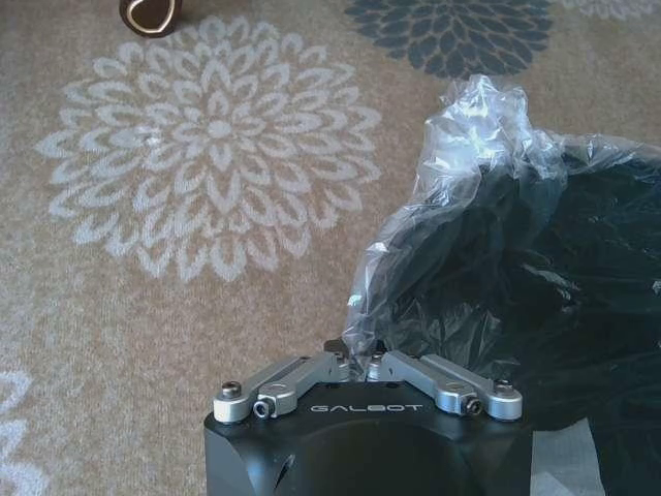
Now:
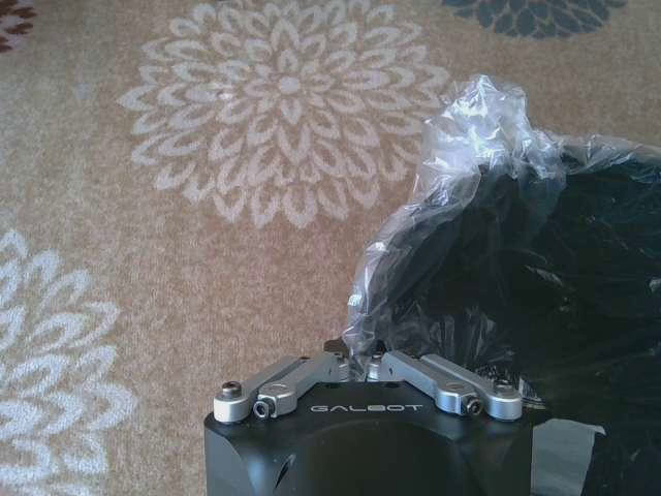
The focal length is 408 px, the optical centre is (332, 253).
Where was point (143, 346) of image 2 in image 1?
[56, 418]
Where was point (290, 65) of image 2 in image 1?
[221, 108]
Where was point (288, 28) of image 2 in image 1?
[220, 69]
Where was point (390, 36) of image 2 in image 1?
[323, 77]
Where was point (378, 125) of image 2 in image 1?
[309, 170]
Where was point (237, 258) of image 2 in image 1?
[161, 316]
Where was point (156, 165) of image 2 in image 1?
[76, 218]
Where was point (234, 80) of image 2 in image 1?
[162, 124]
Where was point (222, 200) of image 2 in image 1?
[146, 254]
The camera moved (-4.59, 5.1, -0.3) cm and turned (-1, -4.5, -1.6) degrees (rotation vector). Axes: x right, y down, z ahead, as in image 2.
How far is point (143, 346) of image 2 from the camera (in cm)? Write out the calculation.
Match in image 1: (56, 418)
Lens distortion: small
Without the rotation = (56, 418) rotated by (1, 4.5, 1.6) degrees = (98, 395)
Disparity in y = 395 − 346 = 49 px
Pixels from centre = 395 − 253 = 142 px
Depth = (focal length × move down − pixels from centre × move ahead) / disparity = (408 × 5.1 − 142 × (-0.3)) / 49 = (2080.8 − (-42.6)) / 49 = 2123.4 / 49 = 43.3 cm
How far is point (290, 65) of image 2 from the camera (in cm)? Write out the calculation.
Match in image 1: (221, 108)
Lens distortion: small
Without the rotation = (221, 108) rotated by (1, 4.5, 1.6) degrees = (258, 100)
Disparity in y = 100 − 65 = 35 px
Pixels from centre = 100 − 253 = -153 px
Depth = (focal length × move down − pixels from centre × move ahead) / disparity = (408 × 5.1 − (-153) × (-0.3)) / 35 = (2080.8 − 45.9) / 35 = 2034.9 / 35 = 58.1 cm
